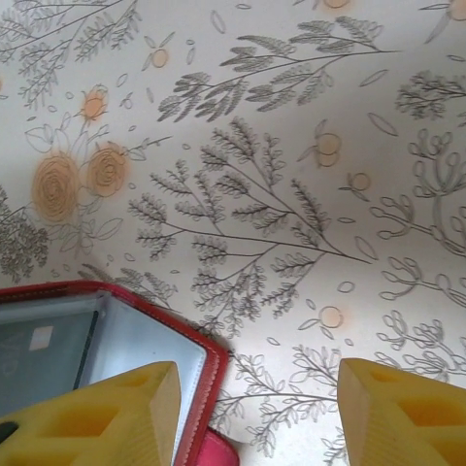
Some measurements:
**Question:** Relative move from jaws to the red card holder at (216, 449)?
**Answer:** left by 18 millimeters, down by 90 millimeters, forward by 45 millimeters

